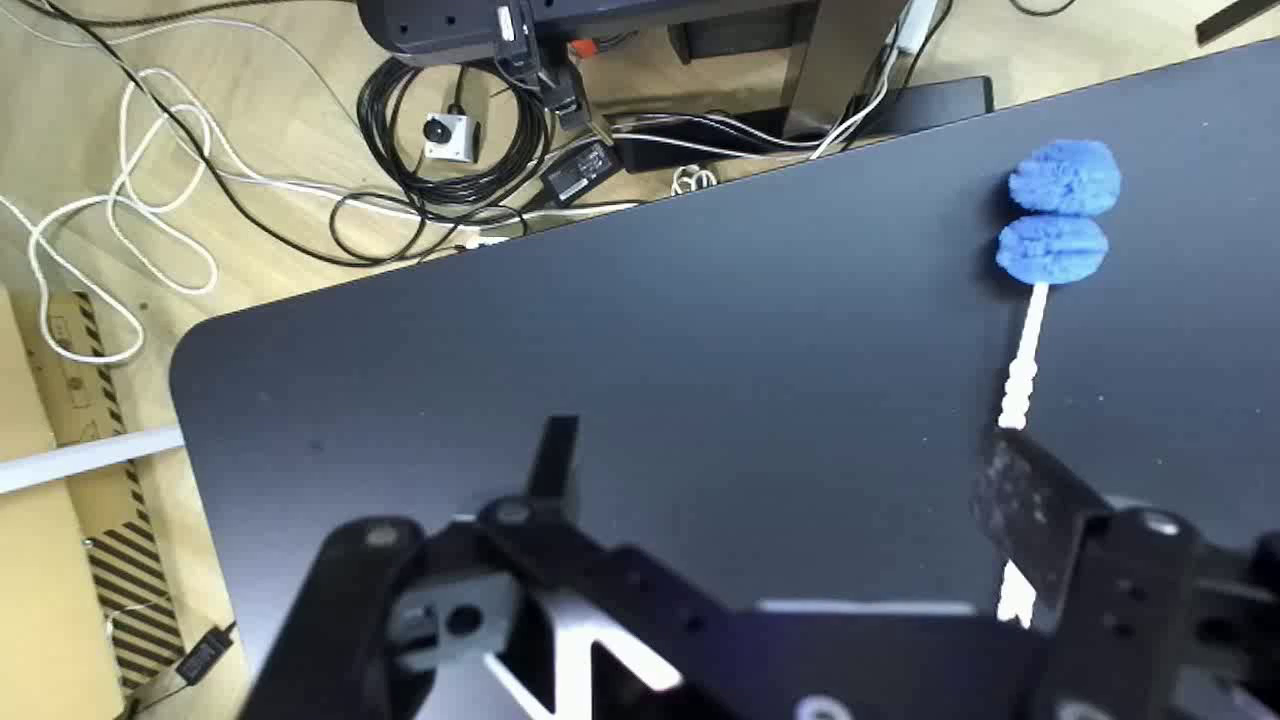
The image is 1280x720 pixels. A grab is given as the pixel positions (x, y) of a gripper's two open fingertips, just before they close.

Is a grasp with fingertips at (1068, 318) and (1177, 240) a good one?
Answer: No

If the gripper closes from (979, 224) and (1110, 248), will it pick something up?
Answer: Yes

